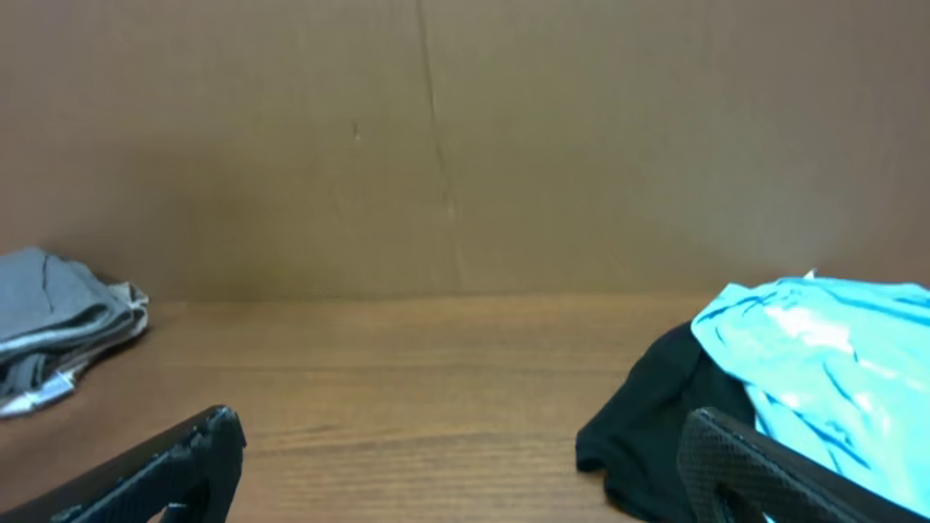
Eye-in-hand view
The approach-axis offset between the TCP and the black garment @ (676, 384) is 0.279 m.
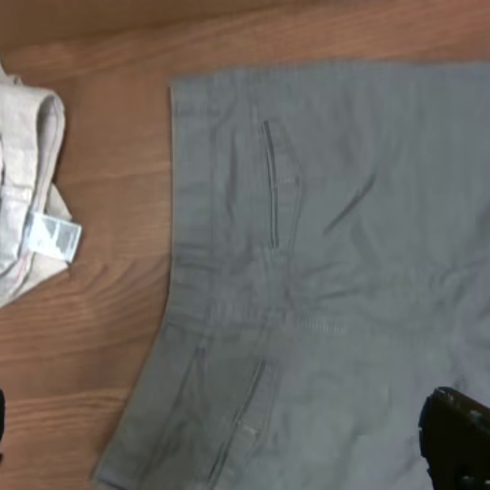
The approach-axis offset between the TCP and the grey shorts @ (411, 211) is 0.350 m.
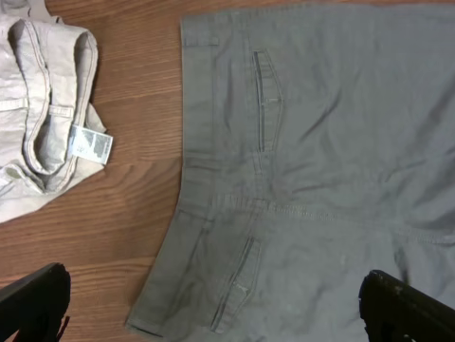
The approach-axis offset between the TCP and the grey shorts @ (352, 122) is 0.325 m.
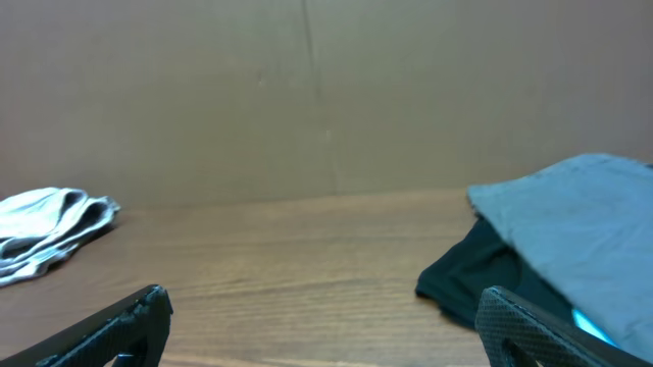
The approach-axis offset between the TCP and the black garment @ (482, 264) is 0.231 m.
